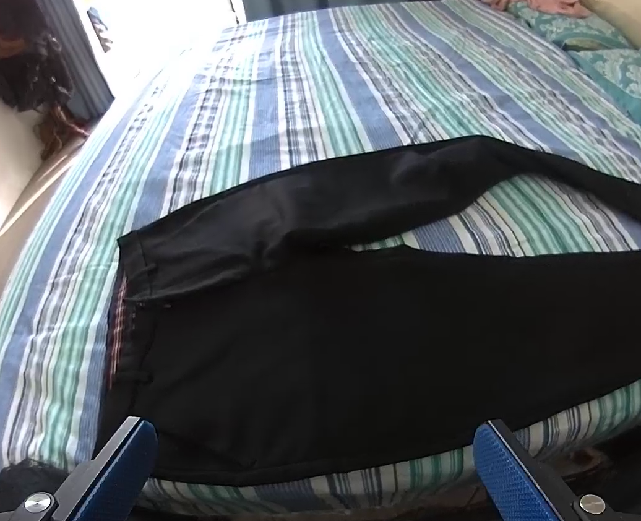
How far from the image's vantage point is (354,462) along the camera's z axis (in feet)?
0.93

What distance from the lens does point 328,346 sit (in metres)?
0.35

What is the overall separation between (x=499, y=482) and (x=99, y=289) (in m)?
0.54

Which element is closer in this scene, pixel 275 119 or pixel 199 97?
pixel 275 119

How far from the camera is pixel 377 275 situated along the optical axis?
398 millimetres

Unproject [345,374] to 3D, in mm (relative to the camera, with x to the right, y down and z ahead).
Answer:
(23, 102, 334)

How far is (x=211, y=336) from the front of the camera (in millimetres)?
379

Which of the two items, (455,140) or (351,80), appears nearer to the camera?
(455,140)

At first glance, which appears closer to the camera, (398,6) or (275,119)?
(275,119)

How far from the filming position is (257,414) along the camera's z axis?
31.8 centimetres

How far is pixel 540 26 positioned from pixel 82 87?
271.9 centimetres

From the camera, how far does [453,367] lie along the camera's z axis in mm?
324

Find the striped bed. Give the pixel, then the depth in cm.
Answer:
(318,89), 81.9 cm

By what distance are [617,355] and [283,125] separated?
658 mm

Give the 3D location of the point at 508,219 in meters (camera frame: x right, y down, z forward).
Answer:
(0.247, -0.061, 0.462)

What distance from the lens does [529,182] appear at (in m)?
0.52

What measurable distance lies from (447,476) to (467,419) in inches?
2.32

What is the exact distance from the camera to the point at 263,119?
741 millimetres
